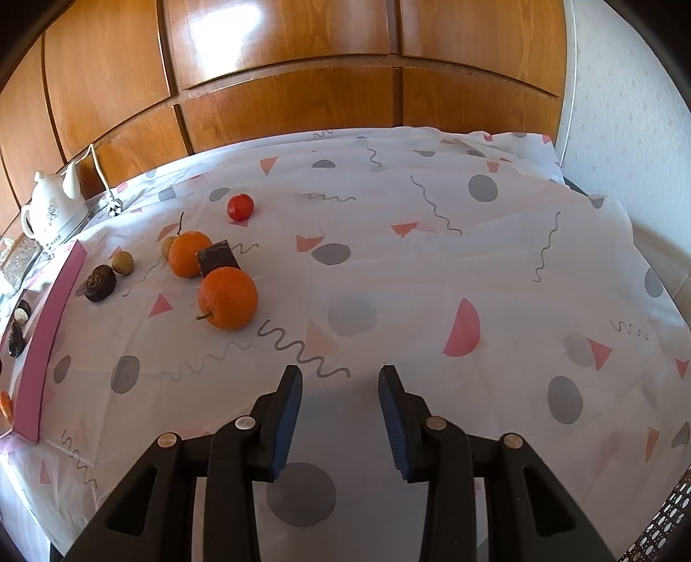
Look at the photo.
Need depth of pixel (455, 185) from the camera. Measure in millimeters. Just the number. 226
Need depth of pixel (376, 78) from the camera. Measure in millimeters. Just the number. 322
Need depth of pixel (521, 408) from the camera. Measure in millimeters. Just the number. 109
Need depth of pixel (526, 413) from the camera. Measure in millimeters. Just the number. 106
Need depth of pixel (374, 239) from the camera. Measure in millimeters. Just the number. 213
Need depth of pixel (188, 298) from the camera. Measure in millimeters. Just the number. 184
